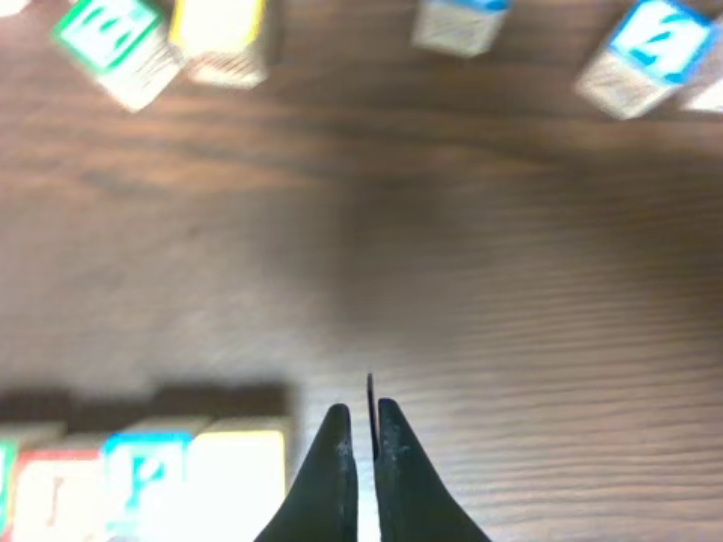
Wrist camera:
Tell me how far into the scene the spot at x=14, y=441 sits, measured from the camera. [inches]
6.5 inches
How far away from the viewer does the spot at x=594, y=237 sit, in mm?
210 millimeters
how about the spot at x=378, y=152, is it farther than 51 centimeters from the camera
No
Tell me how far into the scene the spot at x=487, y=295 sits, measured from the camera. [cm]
20.5 centimeters
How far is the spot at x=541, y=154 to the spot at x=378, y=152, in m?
0.071 meters
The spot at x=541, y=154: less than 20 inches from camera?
Yes
